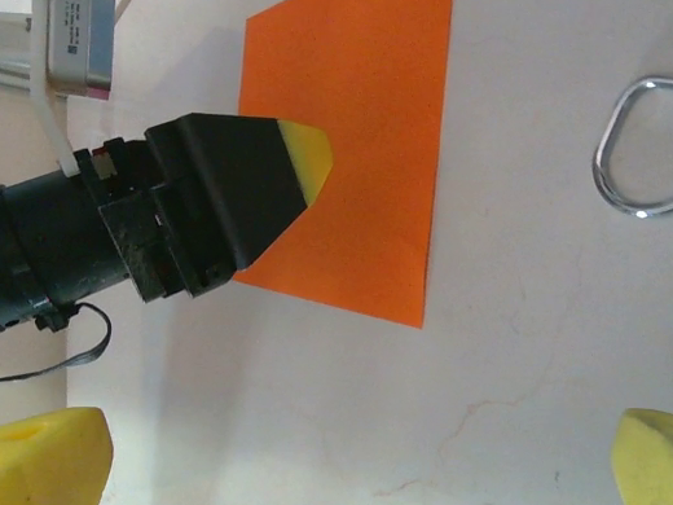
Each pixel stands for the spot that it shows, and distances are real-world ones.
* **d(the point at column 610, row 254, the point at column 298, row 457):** 221 mm
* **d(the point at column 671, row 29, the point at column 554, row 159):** 56 mm
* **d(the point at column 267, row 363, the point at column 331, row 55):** 201 mm
